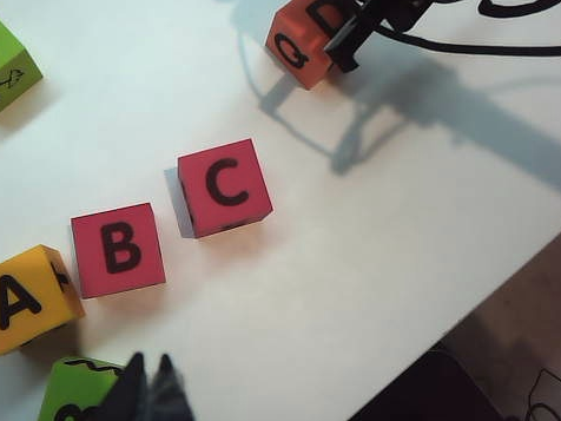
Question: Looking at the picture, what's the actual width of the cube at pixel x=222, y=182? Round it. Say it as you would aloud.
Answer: Five centimetres.

